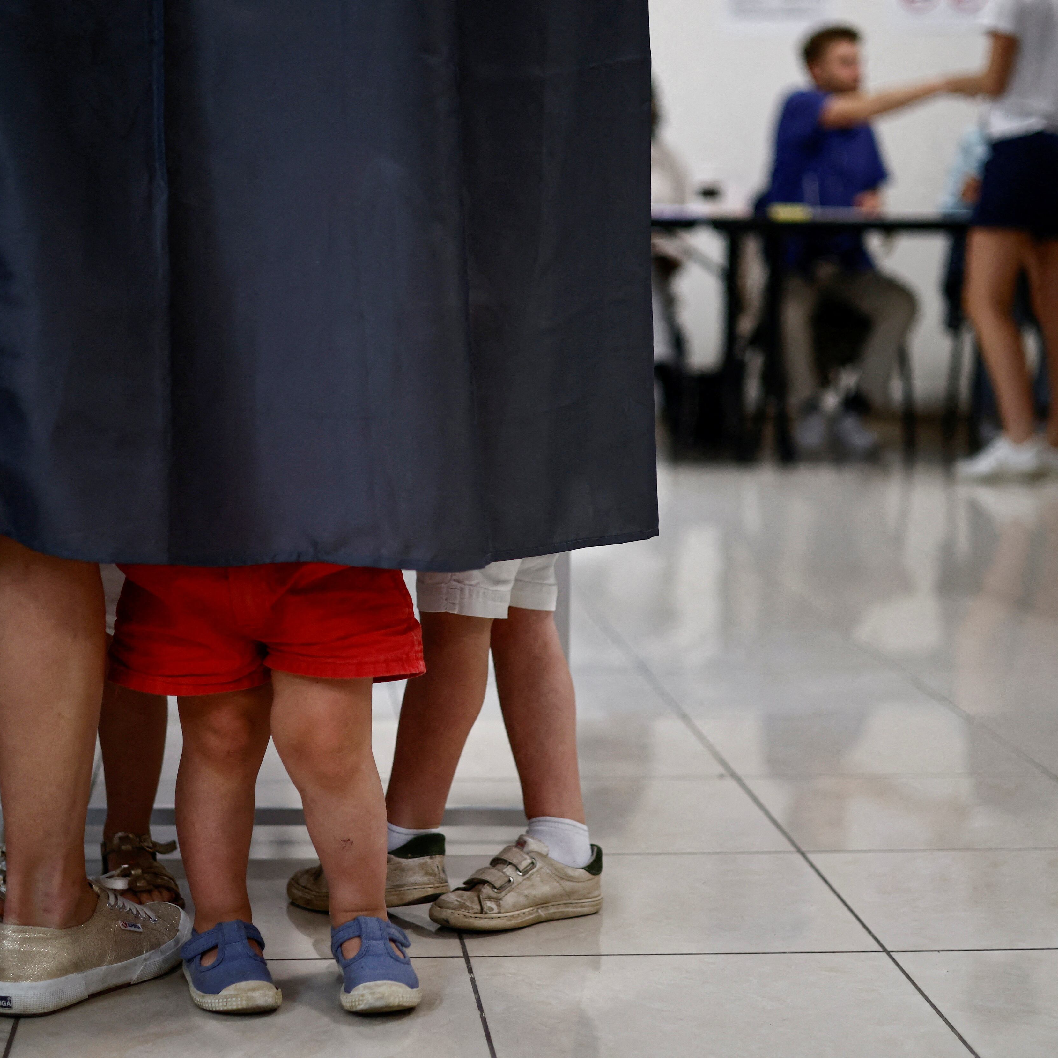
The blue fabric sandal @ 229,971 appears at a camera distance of two hundred thirty-nine centimetres.
